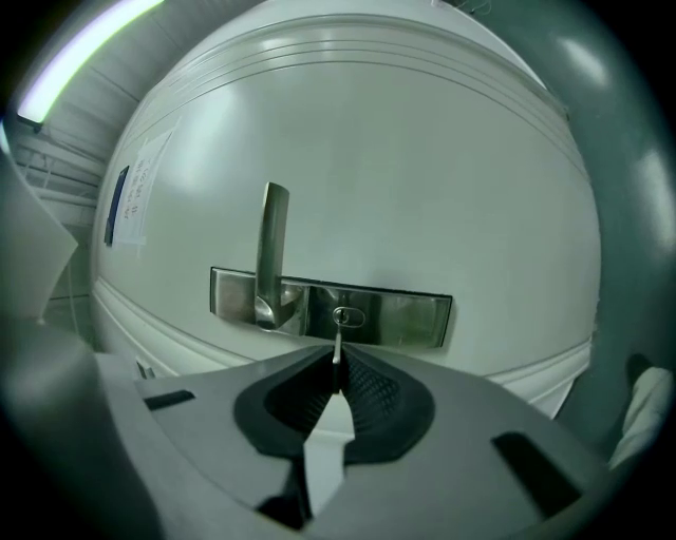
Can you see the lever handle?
yes
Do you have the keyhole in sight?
yes
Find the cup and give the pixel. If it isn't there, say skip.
skip
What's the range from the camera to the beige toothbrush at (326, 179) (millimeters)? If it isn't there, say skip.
skip
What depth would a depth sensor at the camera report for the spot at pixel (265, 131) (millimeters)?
189 millimeters
